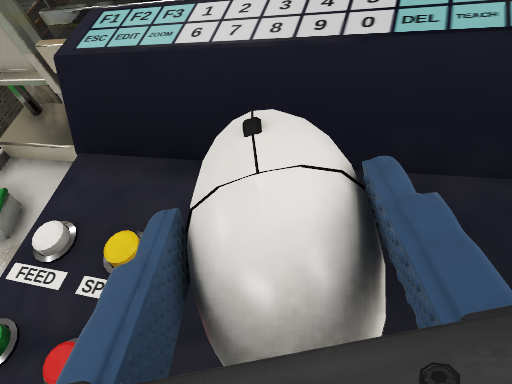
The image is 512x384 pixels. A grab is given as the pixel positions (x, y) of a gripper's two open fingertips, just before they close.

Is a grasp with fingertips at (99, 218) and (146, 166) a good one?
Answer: No

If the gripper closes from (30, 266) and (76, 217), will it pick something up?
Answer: Yes

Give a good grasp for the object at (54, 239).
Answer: [[26, 269], [81, 214]]

